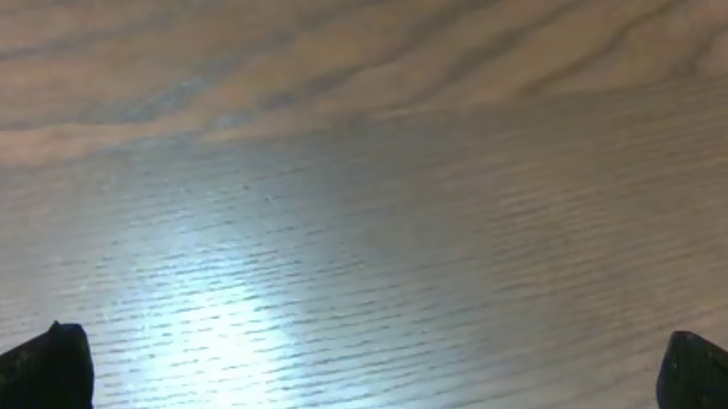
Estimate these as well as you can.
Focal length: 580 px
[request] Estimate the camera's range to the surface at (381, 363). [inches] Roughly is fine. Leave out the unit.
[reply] 11
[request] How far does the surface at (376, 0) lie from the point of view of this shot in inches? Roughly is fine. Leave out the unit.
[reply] 9
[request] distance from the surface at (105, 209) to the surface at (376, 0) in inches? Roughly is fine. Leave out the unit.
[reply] 6
